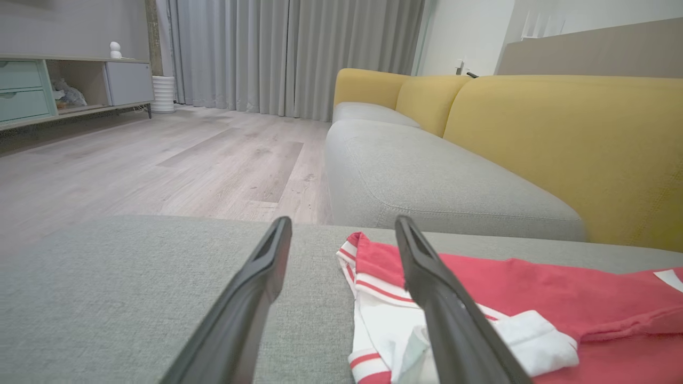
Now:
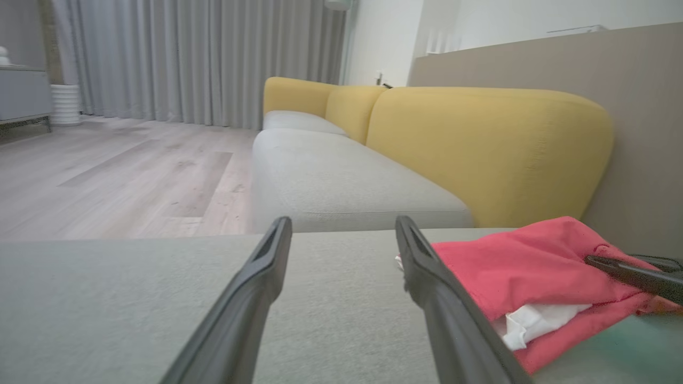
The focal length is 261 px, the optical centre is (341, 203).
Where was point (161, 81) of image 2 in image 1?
[243, 74]
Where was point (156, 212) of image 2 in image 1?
[237, 194]
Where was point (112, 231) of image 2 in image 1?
[201, 209]
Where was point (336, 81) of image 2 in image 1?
[408, 71]
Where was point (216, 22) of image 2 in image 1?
[294, 15]
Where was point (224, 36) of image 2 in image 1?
[301, 28]
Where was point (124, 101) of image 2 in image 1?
[210, 92]
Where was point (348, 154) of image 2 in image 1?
[431, 147]
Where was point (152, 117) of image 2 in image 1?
[233, 107]
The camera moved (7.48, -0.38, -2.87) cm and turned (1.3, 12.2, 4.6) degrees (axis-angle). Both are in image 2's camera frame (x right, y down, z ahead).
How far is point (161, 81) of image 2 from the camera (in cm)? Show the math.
Match in image 1: (243, 74)
Lens distortion: small
Without the rotation = (243, 74) rotated by (-1.3, -12.2, -4.6) degrees = (163, 78)
Disparity in y = 78 - 81 = -3 px, too small to triangulate
Estimated depth: about 293.2 cm
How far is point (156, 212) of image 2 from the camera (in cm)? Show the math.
Match in image 1: (237, 194)
Lens distortion: small
Without the rotation = (237, 194) rotated by (-1.3, -12.2, -4.6) degrees = (165, 211)
Disparity in x = 165 - 156 = 9 px, too small to triangulate
Estimated depth: about 110.6 cm
